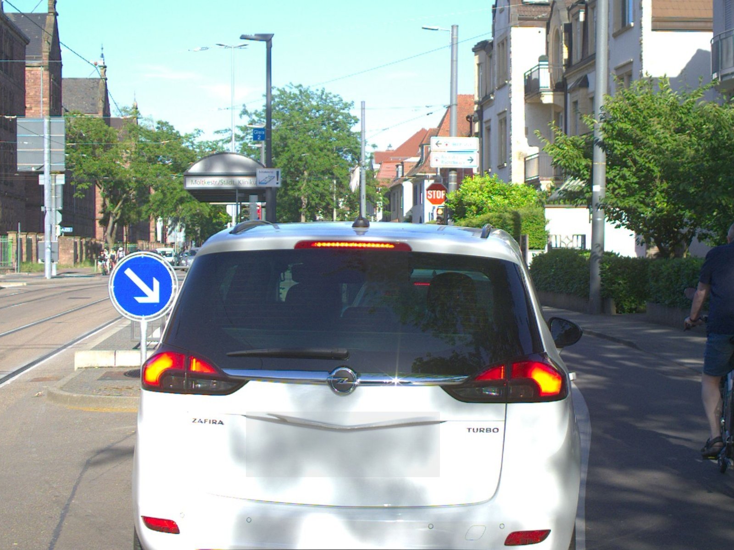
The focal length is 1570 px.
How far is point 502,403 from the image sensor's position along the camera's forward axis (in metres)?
5.78

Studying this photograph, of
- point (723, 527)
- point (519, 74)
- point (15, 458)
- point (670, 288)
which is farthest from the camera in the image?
point (519, 74)

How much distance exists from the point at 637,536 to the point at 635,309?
26030 mm

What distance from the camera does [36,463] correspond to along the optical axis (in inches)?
437

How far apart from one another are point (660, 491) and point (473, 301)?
4.89 metres

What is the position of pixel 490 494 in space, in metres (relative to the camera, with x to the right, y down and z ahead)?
(0.46, 0.81, 5.86)

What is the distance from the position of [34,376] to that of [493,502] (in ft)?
43.3

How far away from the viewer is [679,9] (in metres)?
49.8

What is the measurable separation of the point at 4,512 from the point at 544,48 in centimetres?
5969

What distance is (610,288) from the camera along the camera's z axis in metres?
34.6

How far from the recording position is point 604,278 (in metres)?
35.6

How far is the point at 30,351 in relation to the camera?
22.7 meters

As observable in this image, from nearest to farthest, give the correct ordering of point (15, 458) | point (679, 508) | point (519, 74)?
point (679, 508) < point (15, 458) < point (519, 74)

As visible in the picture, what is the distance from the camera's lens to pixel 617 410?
606 inches

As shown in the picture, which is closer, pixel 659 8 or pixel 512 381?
pixel 512 381

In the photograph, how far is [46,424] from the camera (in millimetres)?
13237

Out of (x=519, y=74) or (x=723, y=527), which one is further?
(x=519, y=74)

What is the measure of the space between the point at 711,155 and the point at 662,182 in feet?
15.7

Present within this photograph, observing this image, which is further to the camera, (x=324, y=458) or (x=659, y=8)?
(x=659, y=8)

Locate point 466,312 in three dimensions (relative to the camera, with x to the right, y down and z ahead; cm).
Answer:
(37, 14, 591)

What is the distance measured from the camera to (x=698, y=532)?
29.5 feet

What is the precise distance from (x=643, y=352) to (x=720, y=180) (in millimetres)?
7339

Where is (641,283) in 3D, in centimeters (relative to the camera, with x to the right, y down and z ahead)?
(594, 19, 3419)
